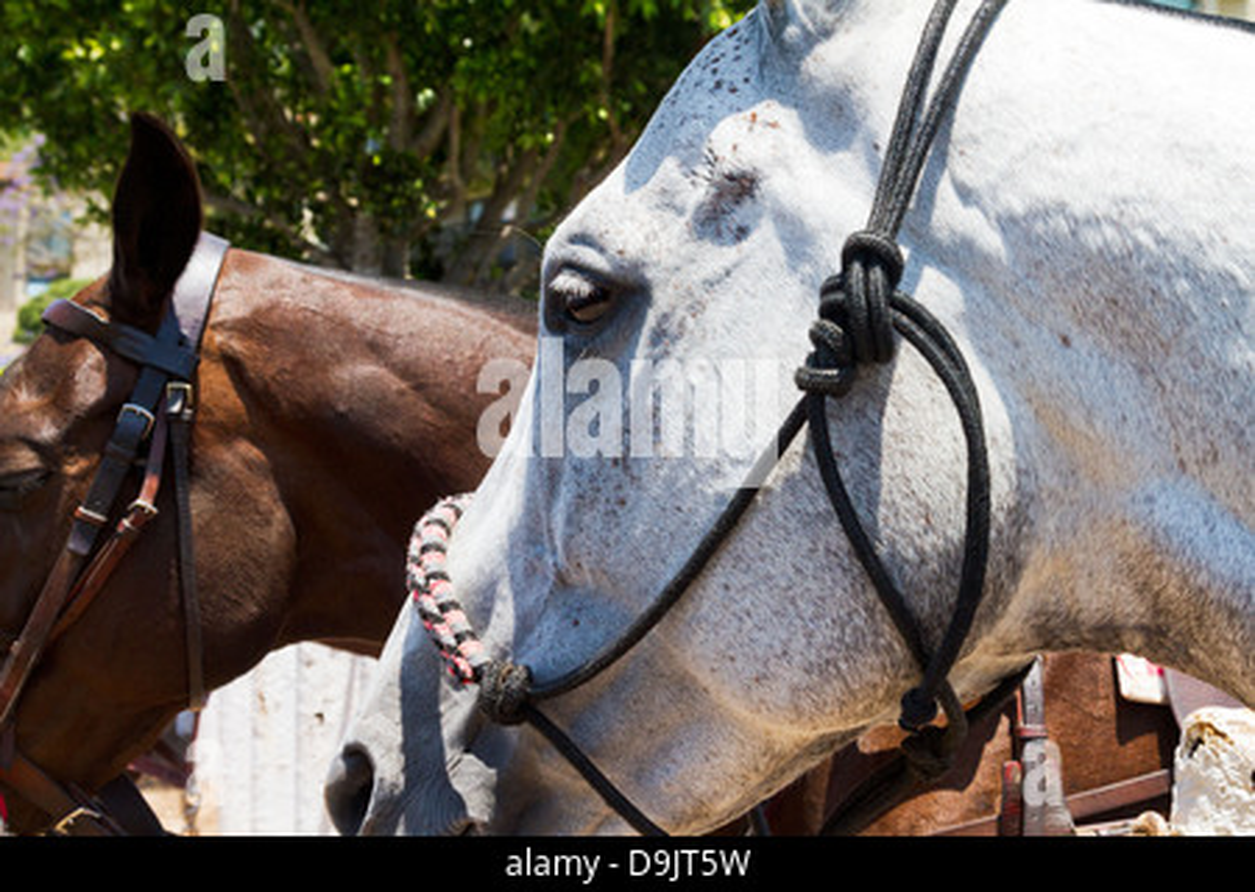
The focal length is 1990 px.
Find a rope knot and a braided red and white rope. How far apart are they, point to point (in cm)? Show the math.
Rope knot: pixel (865, 294), depth ≈ 134.0 cm
Braided red and white rope: pixel (442, 592), depth ≈ 152.4 cm
Gap in the image plane ≈ 37.0 cm
Depth gap = 152.4 − 134.0 = 18.4 cm
Total distance = √(gap in the image plane² + depth gap²) = √(37.0² + 18.4²) = 41.3 cm
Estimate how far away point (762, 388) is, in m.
1.387
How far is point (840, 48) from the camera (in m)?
1.413
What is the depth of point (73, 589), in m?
2.085
